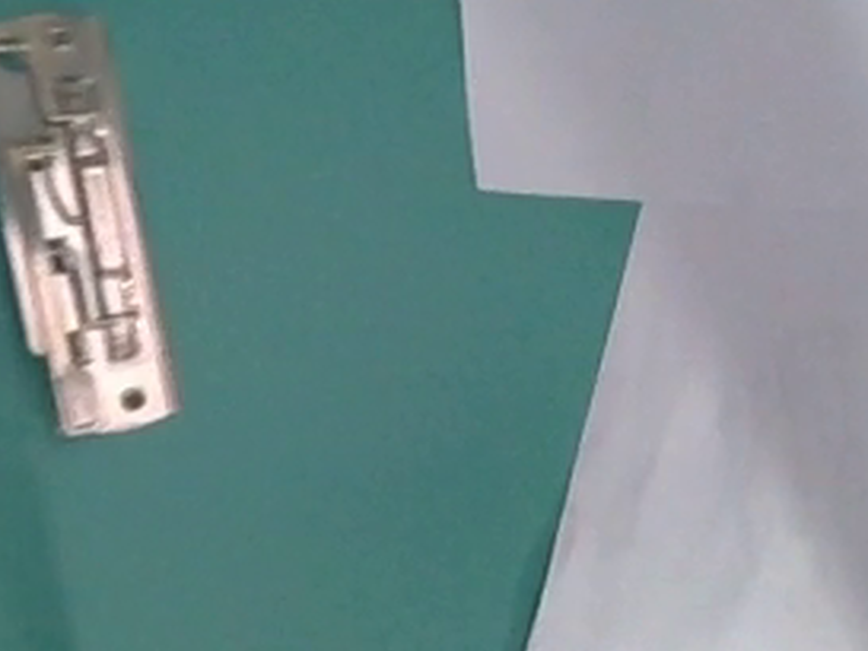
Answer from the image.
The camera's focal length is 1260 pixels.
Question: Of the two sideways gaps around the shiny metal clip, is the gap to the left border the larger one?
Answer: no

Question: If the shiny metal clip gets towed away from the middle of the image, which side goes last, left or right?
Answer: right

